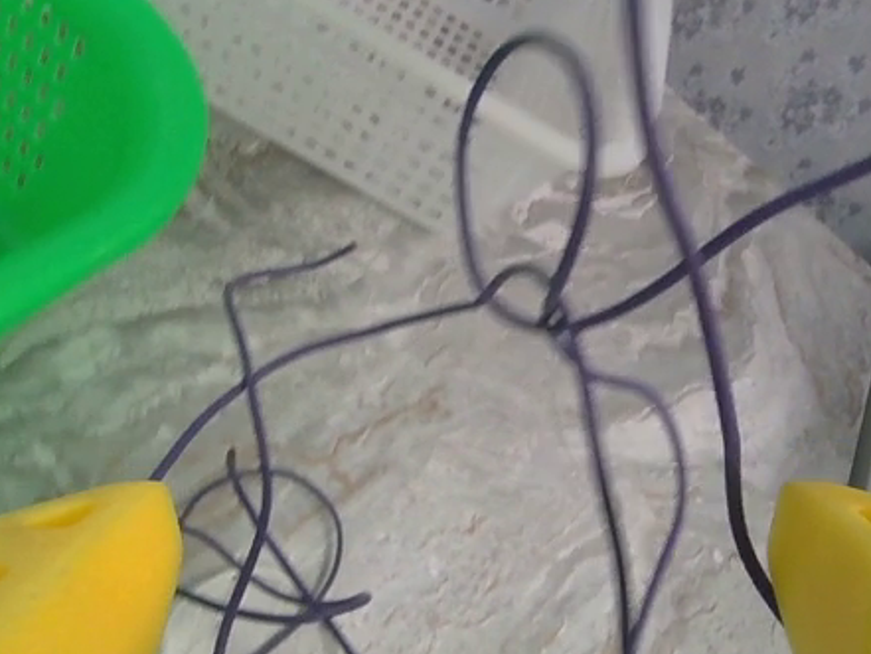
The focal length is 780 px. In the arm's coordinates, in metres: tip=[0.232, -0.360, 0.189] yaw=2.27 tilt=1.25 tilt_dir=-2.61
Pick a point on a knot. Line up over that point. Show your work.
Knot: at (552, 319)
Going straight down, the gripper lands: below the picture
Offset right in the picture ≈ 0.127 m
Offset up in the picture ≈ 0.190 m
Picture right, in the arm's axes = (cos(yaw), sin(yaw)) = (cos(2.27), sin(2.27)) = (-0.644, 0.765)
Picture up, in the arm's axes = (-sin(yaw), cos(yaw)) = (-0.765, -0.644)
Move = offset right * picture right + offset up * picture up = 0.127 * (-0.644, 0.765) + 0.190 * (-0.765, -0.644) = (-0.227, -0.025) m
Target = tip + move = (0.232, -0.360) + (-0.227, -0.025) = (0.005, -0.385) m
Distance to move = sqrt((-0.227)^2 + (-0.025)^2) = 0.228 m
Lined up to begin with (within 0.02 m)? 0.228 >= 0.02, so no
